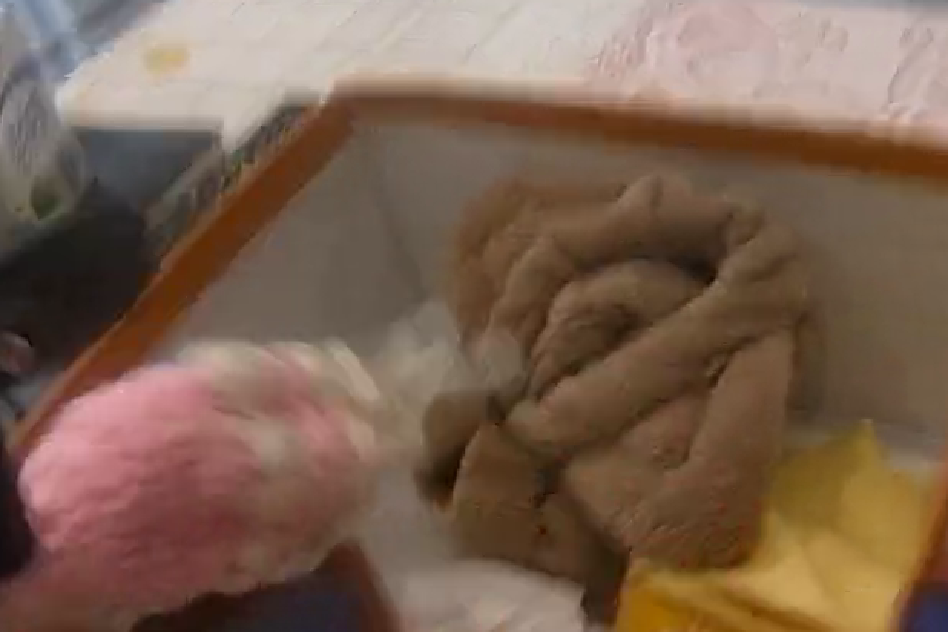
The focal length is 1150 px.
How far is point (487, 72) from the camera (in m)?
0.54
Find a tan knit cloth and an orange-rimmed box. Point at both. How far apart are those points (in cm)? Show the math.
Tan knit cloth: pixel (649, 306), depth ≈ 28.2 cm
Orange-rimmed box: pixel (333, 237), depth ≈ 34.5 cm
Offset in the image plane ≈ 9.9 cm
Depth offset = 34.5 - 28.2 = 6.3 cm
Distance = sqrt(offset in the image plane^2 + depth offset^2) = sqrt(9.9^2 + 6.3^2) = 11.7 cm
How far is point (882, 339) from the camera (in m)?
0.32
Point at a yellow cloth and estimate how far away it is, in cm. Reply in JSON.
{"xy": [836, 554], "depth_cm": 26.9}
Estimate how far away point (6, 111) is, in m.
0.46
